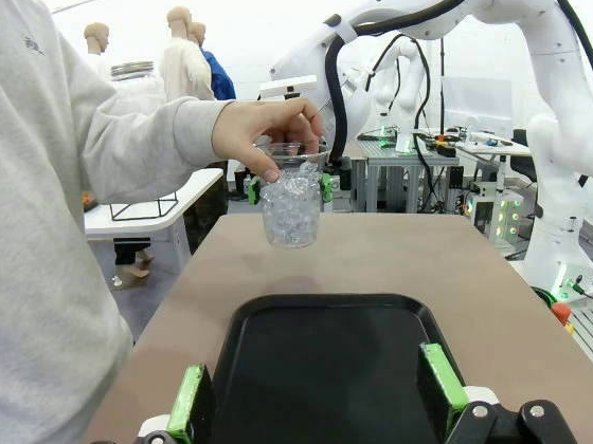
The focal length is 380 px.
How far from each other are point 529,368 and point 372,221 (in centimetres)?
50.7

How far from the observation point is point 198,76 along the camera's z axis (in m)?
2.095

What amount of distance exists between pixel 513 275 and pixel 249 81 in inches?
144.33

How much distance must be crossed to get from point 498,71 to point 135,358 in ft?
14.418

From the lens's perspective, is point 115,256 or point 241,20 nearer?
point 115,256

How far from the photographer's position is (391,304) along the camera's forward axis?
20.60 inches

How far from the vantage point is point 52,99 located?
376mm

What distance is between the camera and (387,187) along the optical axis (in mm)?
2654

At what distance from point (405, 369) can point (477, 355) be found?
98 millimetres

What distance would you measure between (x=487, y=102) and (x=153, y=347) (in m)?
2.263

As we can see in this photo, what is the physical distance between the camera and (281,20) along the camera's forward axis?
11.637 ft

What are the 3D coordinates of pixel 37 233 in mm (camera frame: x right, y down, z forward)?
(-264, 8, 328)

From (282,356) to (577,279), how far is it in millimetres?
681

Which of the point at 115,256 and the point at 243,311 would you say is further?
the point at 115,256

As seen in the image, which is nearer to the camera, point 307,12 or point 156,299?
point 156,299

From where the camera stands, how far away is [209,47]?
367.8 centimetres

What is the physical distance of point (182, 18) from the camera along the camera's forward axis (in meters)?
2.086

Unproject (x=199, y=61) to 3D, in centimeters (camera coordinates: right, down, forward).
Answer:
(-58.6, -96.9, 212.8)

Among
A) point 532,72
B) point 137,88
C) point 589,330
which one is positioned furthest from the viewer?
point 532,72

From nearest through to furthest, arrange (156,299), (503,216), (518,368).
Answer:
(518,368)
(156,299)
(503,216)

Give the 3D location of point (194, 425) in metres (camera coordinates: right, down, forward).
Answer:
(-0.034, 0.066, 0.109)

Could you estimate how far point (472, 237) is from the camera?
2.468 ft

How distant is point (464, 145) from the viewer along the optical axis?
229.4 cm
